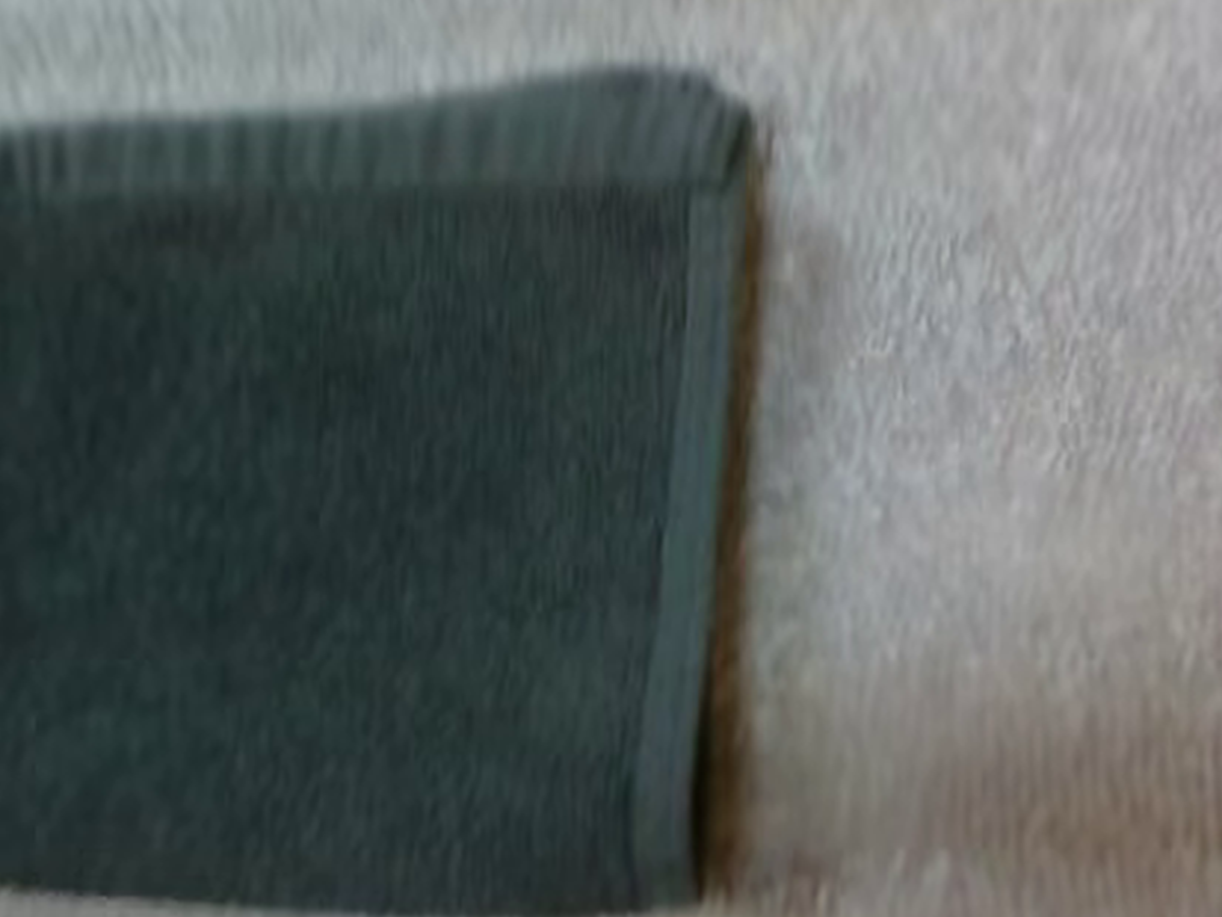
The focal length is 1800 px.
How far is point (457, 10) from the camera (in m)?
0.320
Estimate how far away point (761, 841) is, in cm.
28.5
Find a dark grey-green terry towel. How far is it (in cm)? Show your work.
Pixel: (167, 510)
Edge pixels: (106, 128), (106, 891)
Apparent size = 891 - 128 = 763 px
Physical size ≈ 14.4 cm
Distance = focal length · physical size / apparent size = 1800 · 14.4 / 763 = 34.0 cm
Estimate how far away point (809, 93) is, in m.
0.295
